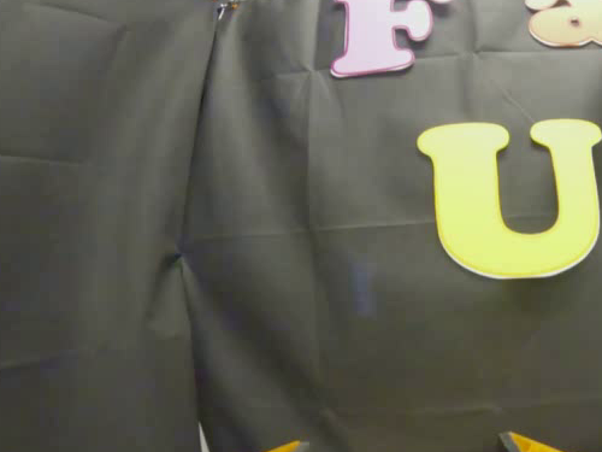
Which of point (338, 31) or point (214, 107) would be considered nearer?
point (338, 31)

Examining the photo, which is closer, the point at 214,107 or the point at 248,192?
the point at 248,192

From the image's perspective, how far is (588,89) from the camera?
56.8cm

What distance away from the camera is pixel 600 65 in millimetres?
558

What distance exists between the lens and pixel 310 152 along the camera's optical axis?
0.805 m

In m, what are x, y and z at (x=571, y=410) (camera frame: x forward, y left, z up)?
(0.488, -0.470, -0.381)

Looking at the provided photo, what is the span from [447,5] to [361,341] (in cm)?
90.2

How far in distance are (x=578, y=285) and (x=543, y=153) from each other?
0.286 m

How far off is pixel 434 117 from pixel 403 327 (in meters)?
0.466

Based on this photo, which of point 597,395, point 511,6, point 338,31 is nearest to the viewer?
point 597,395

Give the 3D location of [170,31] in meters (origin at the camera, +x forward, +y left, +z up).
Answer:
(0.920, 0.410, 0.616)

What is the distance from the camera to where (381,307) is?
67.4cm

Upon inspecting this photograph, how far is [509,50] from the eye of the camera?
2.178 feet

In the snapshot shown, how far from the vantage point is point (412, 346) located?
0.639 metres

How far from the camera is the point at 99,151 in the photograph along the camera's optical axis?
74.9 centimetres

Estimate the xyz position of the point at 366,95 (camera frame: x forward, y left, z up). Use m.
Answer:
(0.778, -0.126, 0.320)

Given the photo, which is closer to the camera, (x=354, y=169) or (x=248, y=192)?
(x=354, y=169)

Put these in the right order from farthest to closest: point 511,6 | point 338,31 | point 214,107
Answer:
point 214,107 → point 338,31 → point 511,6

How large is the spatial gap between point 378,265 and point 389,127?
31.7 centimetres

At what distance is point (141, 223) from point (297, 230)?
35.9cm

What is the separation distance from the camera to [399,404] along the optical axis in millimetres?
633

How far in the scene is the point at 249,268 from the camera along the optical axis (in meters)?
0.810

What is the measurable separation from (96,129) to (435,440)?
1011 millimetres
